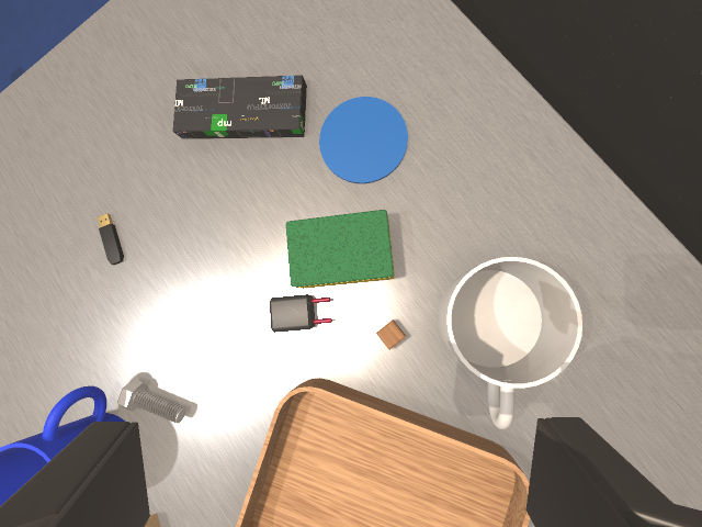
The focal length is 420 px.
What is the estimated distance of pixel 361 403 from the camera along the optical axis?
341 millimetres

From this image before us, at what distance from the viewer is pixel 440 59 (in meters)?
0.401

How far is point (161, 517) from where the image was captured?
39.2 cm

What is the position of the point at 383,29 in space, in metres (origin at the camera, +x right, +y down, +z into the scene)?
(0.032, -0.232, 0.412)

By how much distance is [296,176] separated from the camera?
16.08 inches

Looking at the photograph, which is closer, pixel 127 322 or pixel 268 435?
pixel 268 435

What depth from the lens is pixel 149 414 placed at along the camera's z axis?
0.403 meters

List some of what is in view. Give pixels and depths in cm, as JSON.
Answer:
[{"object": "mug", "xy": [510, 327], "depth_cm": 36.5}, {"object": "bolt", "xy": [149, 402], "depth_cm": 38.5}, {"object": "tray", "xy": [377, 468], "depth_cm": 36.9}, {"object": "box", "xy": [240, 108], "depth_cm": 40.1}, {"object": "block", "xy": [391, 334], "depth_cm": 36.3}, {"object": "sponge", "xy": [340, 249], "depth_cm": 35.7}]

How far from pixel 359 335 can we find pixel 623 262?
24.0cm

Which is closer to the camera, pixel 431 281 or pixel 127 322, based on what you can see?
pixel 431 281

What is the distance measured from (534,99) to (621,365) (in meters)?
0.248

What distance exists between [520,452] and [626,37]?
1.945 ft

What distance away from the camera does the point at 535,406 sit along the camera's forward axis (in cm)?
36.0

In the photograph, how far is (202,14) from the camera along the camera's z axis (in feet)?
1.442

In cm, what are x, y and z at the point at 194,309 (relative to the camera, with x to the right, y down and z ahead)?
(-15.3, 4.5, 40.8)

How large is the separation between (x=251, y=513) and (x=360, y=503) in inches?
3.81

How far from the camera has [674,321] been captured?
35.3 centimetres
